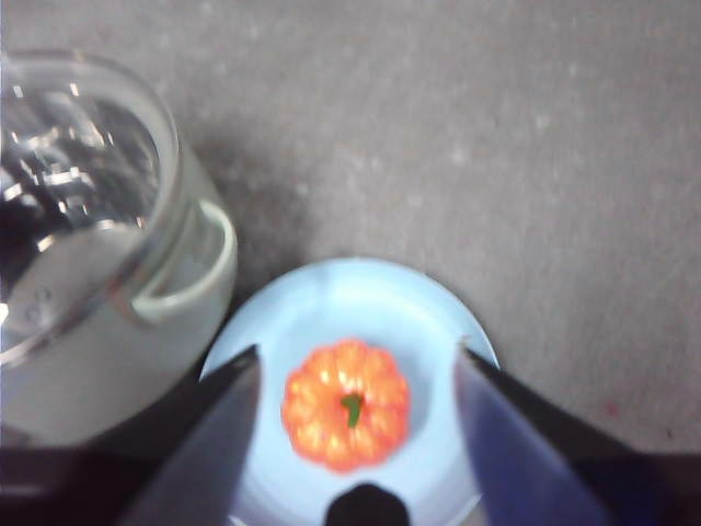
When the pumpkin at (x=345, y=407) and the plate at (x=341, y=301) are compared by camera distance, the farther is the plate.
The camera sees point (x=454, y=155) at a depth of 0.45 m.
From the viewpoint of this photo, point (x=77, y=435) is 0.30 m away.
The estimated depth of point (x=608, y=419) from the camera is 0.33 m.
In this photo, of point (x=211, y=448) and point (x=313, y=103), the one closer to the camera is point (x=211, y=448).
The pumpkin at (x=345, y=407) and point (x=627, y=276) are 0.24 m apart.
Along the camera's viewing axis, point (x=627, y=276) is 0.38 m out.
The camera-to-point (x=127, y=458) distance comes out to 0.07 m.
